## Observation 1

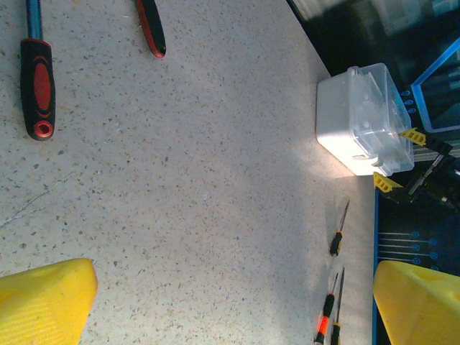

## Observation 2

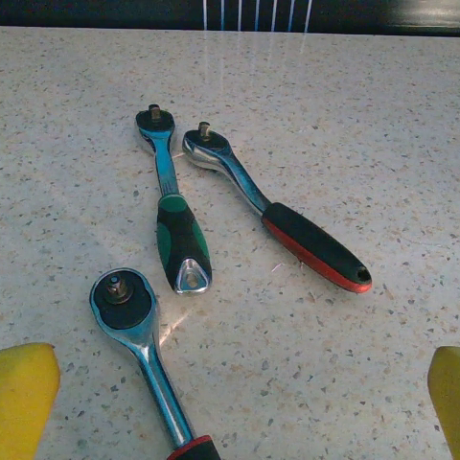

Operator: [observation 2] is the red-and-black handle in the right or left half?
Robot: right
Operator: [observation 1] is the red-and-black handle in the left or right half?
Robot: left
